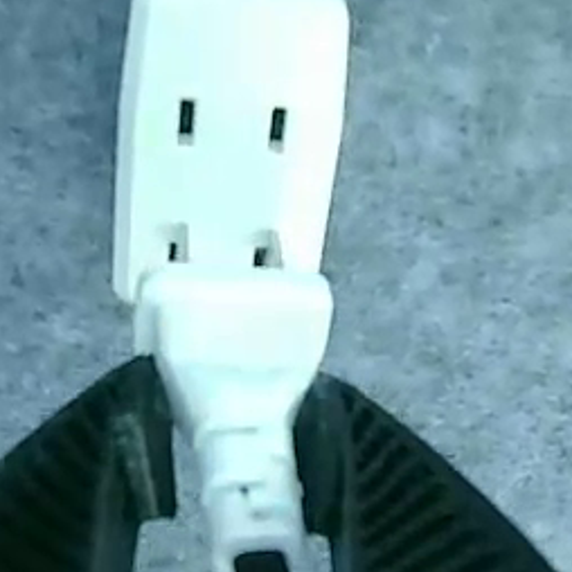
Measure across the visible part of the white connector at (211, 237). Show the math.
True span ≈ 2.7 cm
Opposite edges: (116, 232), (323, 244)
Span in the image = √((323 - 116)² + (244 - 232)²) = 207 px
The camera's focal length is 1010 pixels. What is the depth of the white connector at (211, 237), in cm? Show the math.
Distance from the camera = focal length × true span / span in the image = 1010 × 2.7 / 207 = 13.2 cm
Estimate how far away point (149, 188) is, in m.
0.133
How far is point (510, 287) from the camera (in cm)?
16.6
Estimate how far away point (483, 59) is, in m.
0.146
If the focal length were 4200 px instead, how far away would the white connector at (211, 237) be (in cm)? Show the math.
Distance from the camera = focal length × true span / span in the image = 4200 × 2.7 / 207 = 54.8 cm
